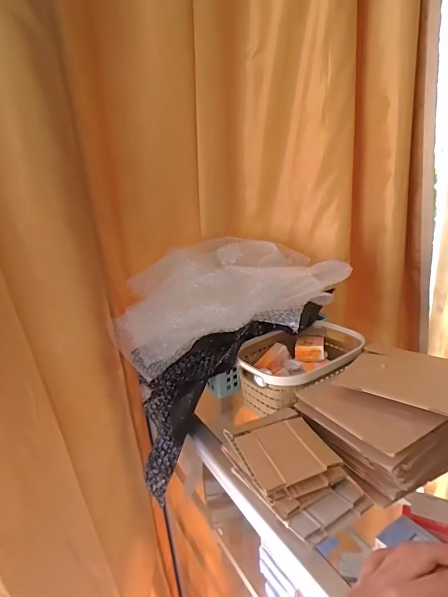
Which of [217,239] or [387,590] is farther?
[217,239]

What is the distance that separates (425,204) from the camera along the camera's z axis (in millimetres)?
825

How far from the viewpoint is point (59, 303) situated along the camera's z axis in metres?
0.613

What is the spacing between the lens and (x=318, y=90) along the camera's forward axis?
2.431 ft

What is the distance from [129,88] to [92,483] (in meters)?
0.725

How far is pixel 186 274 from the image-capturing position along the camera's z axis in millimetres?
791

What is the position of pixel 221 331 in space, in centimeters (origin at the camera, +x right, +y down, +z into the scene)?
(-0.5, 6.1, 69.1)

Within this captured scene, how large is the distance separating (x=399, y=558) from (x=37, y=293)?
556mm

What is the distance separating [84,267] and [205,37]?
467 millimetres

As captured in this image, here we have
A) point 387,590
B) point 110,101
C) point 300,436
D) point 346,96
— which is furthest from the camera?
point 346,96

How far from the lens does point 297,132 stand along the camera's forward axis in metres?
0.785

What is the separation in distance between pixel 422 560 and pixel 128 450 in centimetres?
60.7

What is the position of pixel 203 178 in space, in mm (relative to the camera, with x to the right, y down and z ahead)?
(-45, -257, 793)

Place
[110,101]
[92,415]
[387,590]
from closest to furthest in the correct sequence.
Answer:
[387,590] → [110,101] → [92,415]

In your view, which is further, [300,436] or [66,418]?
[66,418]

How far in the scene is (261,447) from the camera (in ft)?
1.529

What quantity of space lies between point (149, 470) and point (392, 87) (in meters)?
0.862

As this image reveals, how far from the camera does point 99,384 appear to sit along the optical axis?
68.8 centimetres

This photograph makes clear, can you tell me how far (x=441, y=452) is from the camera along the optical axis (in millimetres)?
471

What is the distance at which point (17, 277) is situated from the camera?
0.538 metres

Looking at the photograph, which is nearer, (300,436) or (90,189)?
(300,436)

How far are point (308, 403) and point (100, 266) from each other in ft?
1.460

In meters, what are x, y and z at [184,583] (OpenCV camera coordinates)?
(-0.116, 0.843, 1.095)
